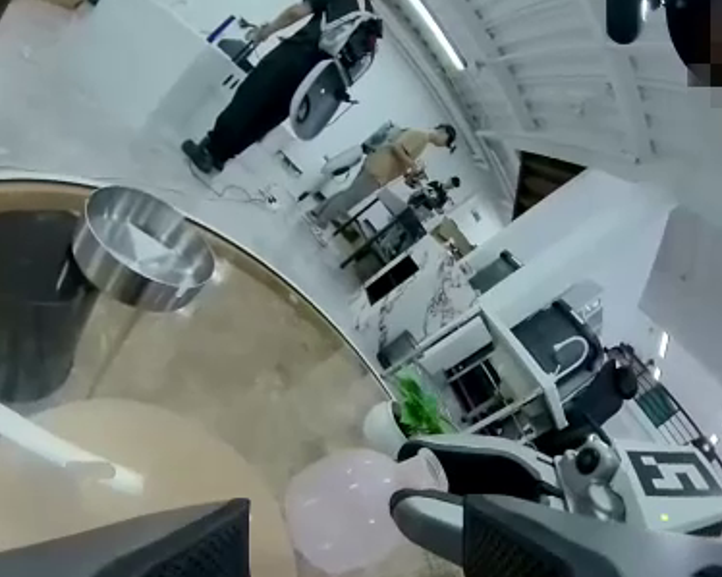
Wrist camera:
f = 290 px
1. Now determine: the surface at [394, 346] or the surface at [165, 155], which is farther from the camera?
surface at [394, 346]
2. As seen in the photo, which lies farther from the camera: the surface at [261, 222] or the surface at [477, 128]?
surface at [477, 128]
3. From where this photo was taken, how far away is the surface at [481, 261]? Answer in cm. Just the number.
273
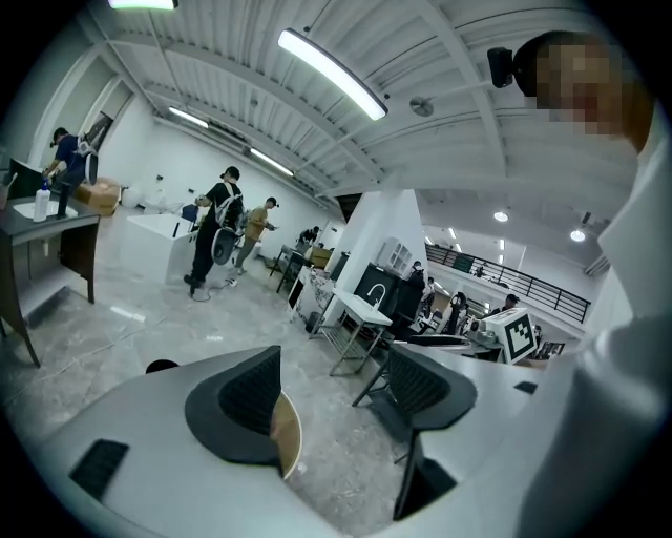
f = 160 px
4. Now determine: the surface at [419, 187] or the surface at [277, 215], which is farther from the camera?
surface at [277, 215]
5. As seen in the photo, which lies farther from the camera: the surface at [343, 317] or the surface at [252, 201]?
surface at [252, 201]
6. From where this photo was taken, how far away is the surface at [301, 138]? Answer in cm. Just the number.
261
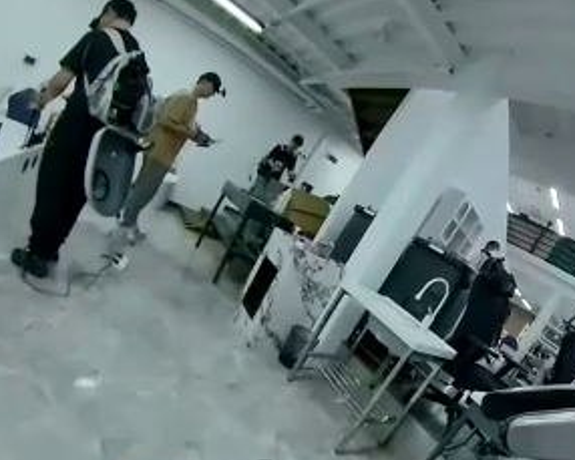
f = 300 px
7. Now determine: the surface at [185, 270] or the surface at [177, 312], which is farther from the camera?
surface at [185, 270]
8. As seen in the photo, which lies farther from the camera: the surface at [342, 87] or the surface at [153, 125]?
surface at [342, 87]
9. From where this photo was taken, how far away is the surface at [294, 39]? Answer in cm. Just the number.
412
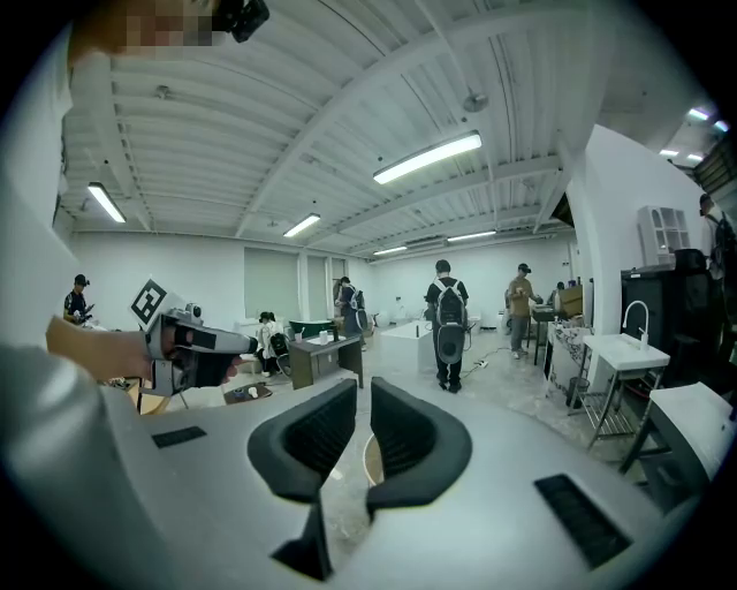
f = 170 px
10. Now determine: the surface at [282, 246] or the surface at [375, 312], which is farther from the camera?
surface at [375, 312]
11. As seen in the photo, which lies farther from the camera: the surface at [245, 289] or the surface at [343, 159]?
surface at [245, 289]
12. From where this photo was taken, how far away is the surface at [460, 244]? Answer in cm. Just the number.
489
